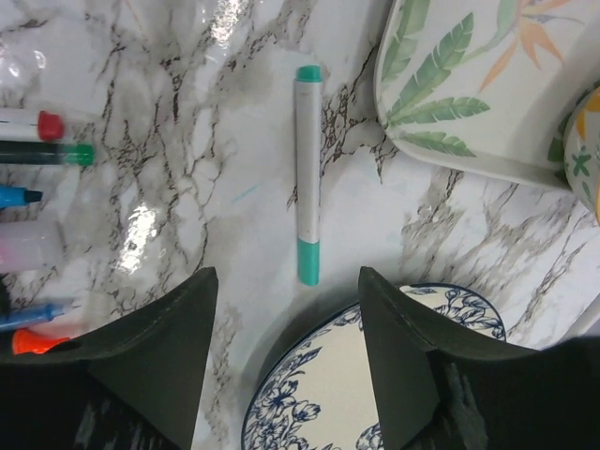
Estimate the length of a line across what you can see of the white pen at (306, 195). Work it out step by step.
Real size: about 12.1 cm
Edges: (305, 283), (308, 66)
Size in the image = sqrt((308 - 305)^2 + (283 - 66)^2) = 217 px
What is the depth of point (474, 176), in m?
0.239
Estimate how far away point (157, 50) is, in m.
0.157
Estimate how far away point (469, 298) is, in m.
0.255
